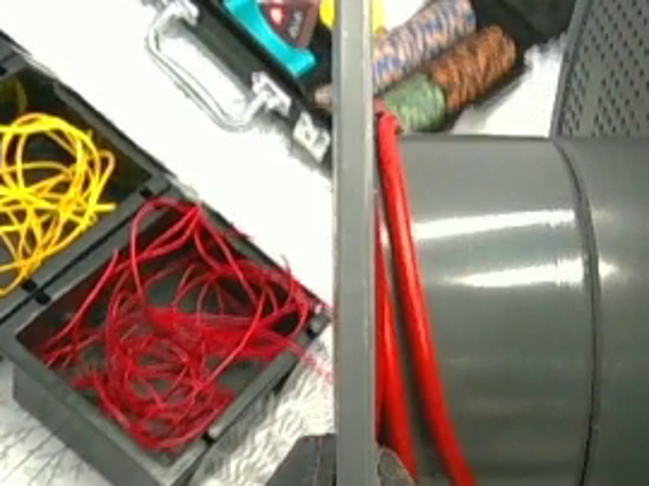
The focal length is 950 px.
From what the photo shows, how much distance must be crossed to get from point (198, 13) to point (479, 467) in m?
0.596

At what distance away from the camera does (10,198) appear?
1.920 feet

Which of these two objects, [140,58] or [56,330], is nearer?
[56,330]

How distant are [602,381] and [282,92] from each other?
1.809 feet

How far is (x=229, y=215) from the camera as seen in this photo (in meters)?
0.652

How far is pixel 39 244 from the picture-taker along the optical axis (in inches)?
22.53

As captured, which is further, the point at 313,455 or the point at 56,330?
the point at 56,330

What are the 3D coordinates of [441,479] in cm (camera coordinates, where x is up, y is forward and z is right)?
(-3.9, 15.3, 1.9)

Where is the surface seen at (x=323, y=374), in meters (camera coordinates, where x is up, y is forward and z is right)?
(-0.085, 0.604, 0.000)

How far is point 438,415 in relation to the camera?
0.481 feet

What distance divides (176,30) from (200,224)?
20.5 cm

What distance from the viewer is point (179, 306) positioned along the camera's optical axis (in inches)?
23.06

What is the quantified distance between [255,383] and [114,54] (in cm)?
31.0

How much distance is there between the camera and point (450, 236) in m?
0.157

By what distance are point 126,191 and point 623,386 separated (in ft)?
1.615

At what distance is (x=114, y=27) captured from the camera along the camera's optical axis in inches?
27.98

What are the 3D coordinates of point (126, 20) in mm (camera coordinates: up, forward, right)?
(161, 719, -145)

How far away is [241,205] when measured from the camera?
65.9cm

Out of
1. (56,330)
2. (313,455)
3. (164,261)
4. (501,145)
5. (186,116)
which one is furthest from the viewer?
(186,116)

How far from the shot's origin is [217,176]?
2.186ft

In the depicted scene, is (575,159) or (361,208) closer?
(361,208)

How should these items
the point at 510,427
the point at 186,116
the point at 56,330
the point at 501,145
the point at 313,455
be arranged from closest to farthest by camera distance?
the point at 313,455
the point at 510,427
the point at 501,145
the point at 56,330
the point at 186,116

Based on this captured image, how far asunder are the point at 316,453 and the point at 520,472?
0.042 metres
